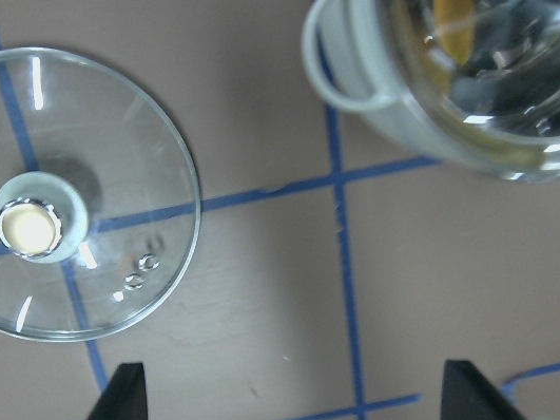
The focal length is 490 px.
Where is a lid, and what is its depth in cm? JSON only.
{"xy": [55, 192], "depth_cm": 34.9}
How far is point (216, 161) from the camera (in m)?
0.394
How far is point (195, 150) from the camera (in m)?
0.389
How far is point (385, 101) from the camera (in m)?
0.268
